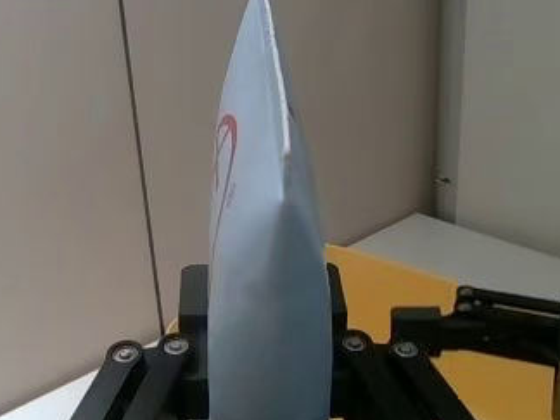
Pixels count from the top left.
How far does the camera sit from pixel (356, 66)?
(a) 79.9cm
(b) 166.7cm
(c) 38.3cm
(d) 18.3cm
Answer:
a
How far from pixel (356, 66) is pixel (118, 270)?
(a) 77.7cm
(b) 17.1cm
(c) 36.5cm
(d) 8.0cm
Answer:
c
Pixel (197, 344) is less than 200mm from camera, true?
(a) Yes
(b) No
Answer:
a
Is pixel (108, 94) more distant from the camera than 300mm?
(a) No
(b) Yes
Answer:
b
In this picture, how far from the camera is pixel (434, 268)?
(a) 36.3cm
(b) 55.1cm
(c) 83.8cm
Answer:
c
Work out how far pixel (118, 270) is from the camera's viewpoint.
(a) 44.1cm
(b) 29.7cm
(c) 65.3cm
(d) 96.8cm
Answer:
c
